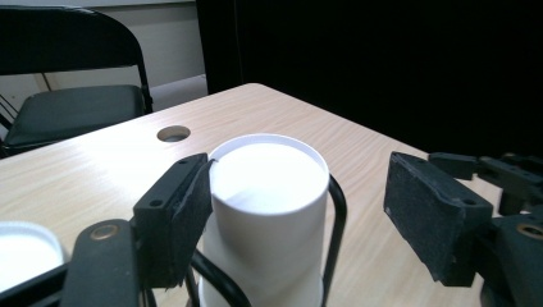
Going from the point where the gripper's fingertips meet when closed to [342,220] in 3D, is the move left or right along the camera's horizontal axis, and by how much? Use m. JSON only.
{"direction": "right", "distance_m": 0.028}

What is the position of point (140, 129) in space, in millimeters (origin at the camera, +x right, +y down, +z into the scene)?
(-206, -37, 433)

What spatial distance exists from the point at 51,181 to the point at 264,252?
33.3cm

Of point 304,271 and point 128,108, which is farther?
point 128,108

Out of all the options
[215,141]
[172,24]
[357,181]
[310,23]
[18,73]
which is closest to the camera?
[357,181]

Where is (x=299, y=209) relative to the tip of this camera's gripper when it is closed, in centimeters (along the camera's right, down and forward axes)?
(0.2, 1.6, 0.2)

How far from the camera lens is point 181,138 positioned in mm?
418

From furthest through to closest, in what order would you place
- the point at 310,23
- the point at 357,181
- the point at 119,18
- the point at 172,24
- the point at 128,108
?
1. the point at 172,24
2. the point at 119,18
3. the point at 310,23
4. the point at 128,108
5. the point at 357,181

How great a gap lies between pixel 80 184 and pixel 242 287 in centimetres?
29.2

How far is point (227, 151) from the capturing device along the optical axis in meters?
0.150

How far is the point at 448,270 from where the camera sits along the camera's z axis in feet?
0.226

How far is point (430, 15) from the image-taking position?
0.829m

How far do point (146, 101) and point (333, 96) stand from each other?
0.723 metres

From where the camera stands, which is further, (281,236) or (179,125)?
(179,125)

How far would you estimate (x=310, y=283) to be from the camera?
14.2 cm

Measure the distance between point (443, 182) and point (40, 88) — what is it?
62.13 inches

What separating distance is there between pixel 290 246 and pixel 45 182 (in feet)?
1.131

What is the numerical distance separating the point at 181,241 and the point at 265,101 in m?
0.483

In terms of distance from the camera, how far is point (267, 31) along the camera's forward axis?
1313 mm

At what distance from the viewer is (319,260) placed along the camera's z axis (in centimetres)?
14.6

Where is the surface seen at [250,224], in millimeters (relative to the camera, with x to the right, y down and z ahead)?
(-9, 29, 115)

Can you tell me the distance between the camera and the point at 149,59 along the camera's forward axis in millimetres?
1453

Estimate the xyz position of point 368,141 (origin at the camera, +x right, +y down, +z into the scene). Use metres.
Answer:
(0.152, -0.020, 0.438)

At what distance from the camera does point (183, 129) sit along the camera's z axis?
439 mm

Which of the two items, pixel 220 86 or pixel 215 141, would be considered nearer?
pixel 215 141

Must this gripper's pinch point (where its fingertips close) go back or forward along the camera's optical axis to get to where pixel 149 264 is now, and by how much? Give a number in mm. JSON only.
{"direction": "back", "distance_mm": 45}

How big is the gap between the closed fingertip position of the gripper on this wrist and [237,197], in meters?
0.026
